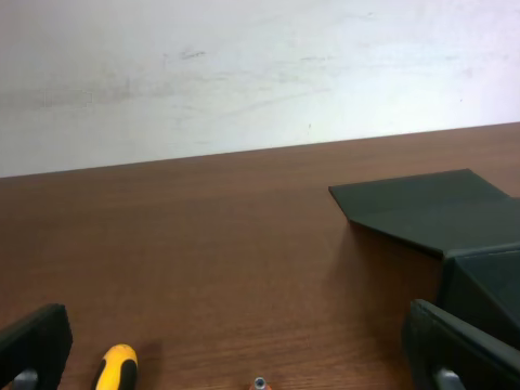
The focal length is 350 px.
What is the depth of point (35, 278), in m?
0.378
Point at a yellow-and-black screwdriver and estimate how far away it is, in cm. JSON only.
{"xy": [117, 367], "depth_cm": 24.1}
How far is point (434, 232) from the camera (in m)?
0.323
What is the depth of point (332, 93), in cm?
60.1
